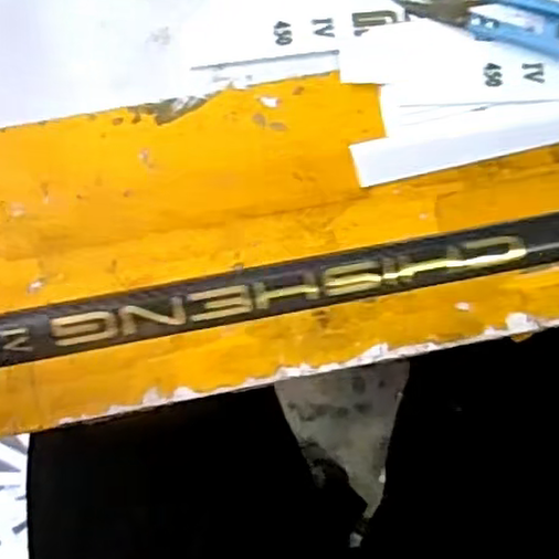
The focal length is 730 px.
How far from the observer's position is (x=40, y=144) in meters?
0.277

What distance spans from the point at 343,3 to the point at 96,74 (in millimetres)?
99

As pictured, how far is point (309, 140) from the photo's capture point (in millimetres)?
277

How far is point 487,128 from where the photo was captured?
27.8cm

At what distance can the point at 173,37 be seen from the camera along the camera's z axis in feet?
0.936

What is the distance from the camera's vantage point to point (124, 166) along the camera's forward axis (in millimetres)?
275

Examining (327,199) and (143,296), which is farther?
(327,199)

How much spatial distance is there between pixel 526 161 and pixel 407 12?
0.073 meters

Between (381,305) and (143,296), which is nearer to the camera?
(143,296)

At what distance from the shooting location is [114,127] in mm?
277

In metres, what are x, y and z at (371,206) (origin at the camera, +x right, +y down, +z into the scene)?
(0.034, -0.027, 0.273)

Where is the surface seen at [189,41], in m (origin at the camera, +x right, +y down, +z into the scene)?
(-0.035, -0.092, 0.285)

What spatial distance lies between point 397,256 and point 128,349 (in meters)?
0.105

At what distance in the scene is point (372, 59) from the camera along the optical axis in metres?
0.280

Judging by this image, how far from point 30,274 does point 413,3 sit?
0.580 ft

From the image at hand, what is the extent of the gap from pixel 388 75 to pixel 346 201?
0.168 ft

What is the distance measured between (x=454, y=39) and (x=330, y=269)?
4.64 inches

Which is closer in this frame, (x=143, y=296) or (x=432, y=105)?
(x=143, y=296)

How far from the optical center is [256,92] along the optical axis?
11.07 inches

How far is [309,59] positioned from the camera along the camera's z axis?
0.282 metres

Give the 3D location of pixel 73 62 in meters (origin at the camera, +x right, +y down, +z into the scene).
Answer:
(-0.080, -0.084, 0.285)
